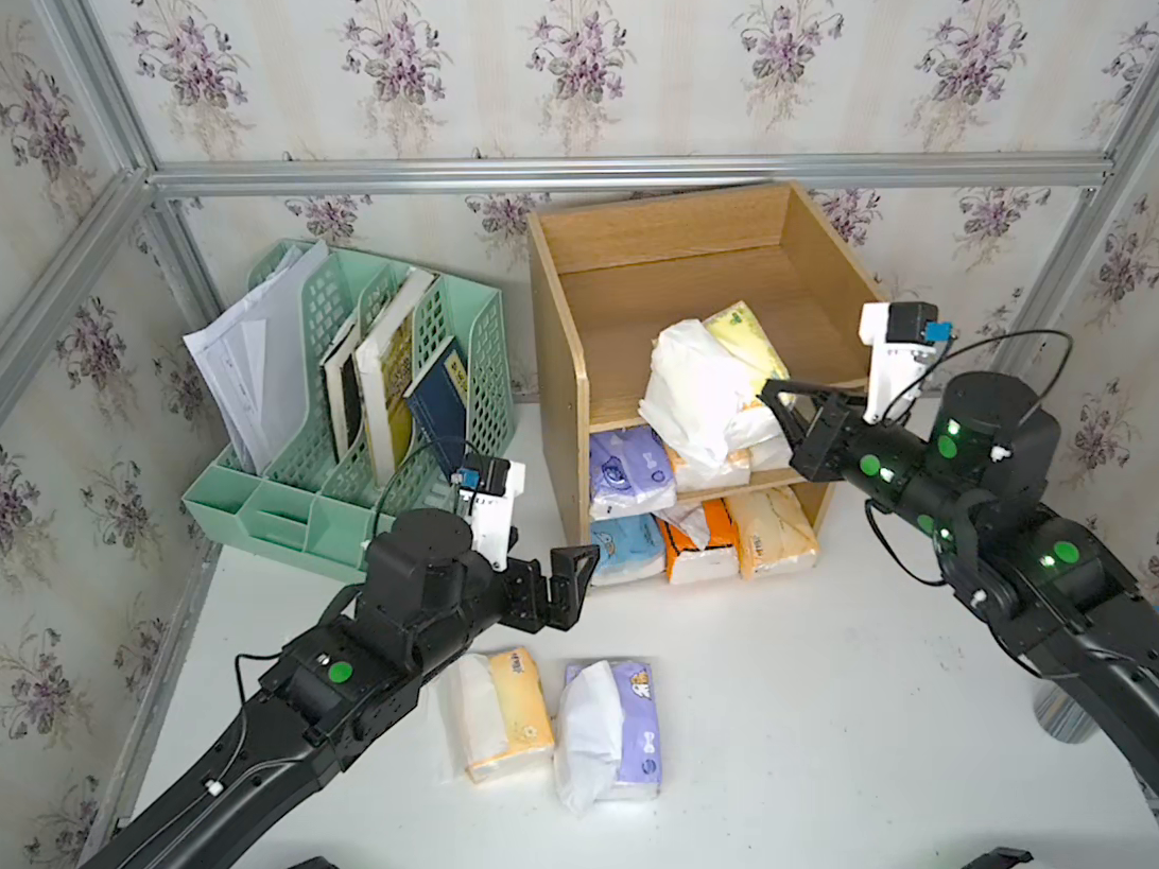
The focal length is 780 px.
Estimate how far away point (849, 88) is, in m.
0.920
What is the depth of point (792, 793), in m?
0.847
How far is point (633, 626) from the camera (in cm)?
98.3
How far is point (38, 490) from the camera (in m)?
0.806
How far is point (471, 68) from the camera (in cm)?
89.2
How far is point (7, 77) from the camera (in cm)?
75.5
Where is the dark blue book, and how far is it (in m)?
(439, 398), 1.030 m
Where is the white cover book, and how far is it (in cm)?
(342, 367), 97.4 cm
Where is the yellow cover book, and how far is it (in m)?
(385, 358), 0.918 m
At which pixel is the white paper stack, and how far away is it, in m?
(255, 359), 0.931 m
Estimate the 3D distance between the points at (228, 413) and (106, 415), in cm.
13.9
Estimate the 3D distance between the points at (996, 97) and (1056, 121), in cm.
8.9
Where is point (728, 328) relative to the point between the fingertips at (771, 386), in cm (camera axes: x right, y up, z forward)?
-3.1, 5.6, 3.2
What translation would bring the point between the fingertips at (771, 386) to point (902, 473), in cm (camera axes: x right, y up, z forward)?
7.3, -7.4, -10.1
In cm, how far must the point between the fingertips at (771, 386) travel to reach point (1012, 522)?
22.6
